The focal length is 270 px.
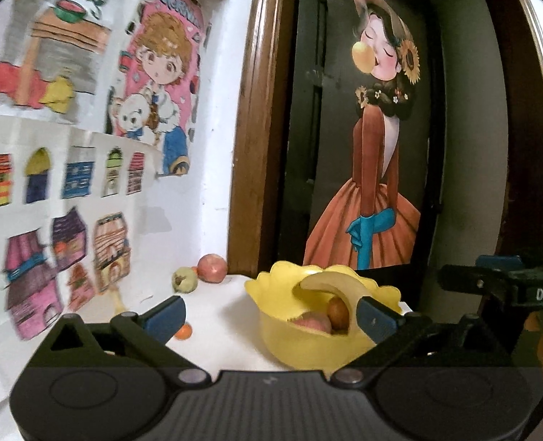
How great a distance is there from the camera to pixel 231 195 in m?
0.61

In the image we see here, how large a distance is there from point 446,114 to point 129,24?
5.529 feet

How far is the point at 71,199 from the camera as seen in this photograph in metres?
0.24

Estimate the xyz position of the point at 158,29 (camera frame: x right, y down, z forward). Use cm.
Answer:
(-17.7, -30.6, 31.4)

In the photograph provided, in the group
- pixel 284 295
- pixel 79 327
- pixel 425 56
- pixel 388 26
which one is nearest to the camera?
pixel 79 327

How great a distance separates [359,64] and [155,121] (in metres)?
0.79

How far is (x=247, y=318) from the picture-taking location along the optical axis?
17.34 inches

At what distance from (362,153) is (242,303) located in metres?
0.68

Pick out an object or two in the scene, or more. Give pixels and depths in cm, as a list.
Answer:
- white tabletop (225, 330): 39.9 cm
- green fruit (185, 279): 49.3 cm
- yellow bowl (304, 347): 27.3 cm
- red apple (212, 267): 55.4 cm

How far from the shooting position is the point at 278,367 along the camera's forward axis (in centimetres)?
32.2

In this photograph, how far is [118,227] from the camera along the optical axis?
1.085 feet

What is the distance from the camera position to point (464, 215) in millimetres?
1116

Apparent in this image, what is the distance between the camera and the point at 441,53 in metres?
1.17

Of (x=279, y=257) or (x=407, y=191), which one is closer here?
(x=279, y=257)

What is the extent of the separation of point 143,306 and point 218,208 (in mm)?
296

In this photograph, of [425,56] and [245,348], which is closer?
[245,348]

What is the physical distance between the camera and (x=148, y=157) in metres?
0.37

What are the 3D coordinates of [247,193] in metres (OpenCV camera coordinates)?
(-0.055, -0.060, 0.602)
